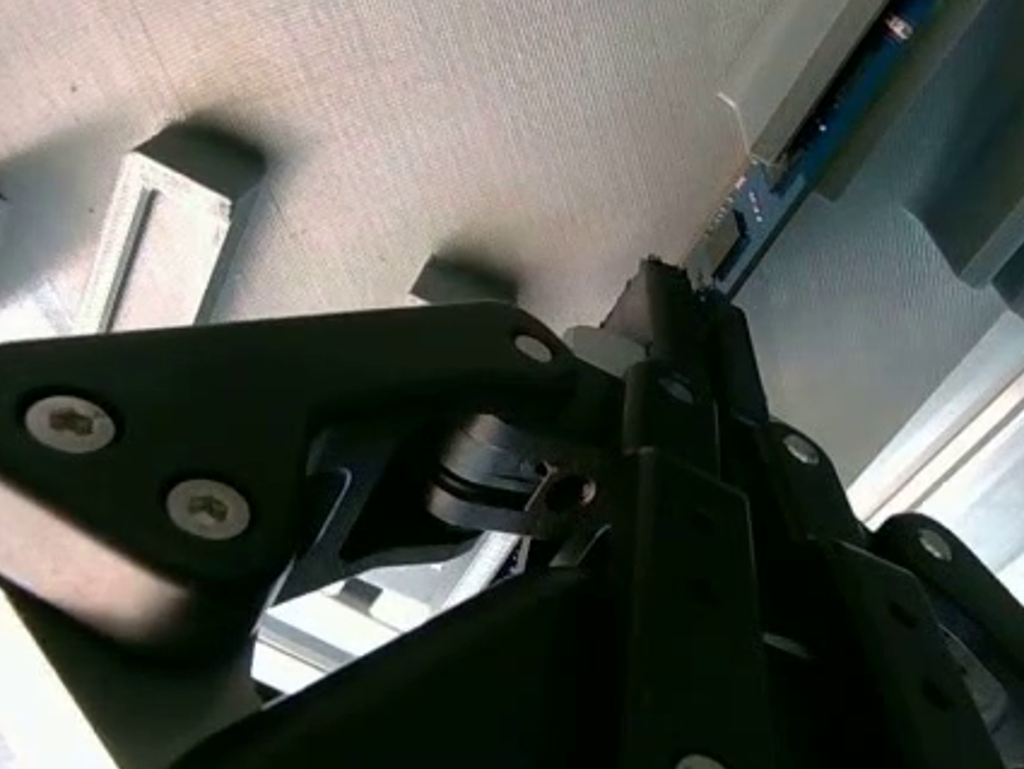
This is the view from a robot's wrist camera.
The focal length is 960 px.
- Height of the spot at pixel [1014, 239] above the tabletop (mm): 27
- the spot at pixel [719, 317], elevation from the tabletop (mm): 18
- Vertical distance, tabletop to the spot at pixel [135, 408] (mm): 85
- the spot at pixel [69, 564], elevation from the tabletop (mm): 100
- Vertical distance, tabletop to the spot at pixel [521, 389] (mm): 57
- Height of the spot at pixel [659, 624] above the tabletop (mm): 95
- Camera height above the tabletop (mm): 152
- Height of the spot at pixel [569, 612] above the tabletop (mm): 90
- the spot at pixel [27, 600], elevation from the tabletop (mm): 100
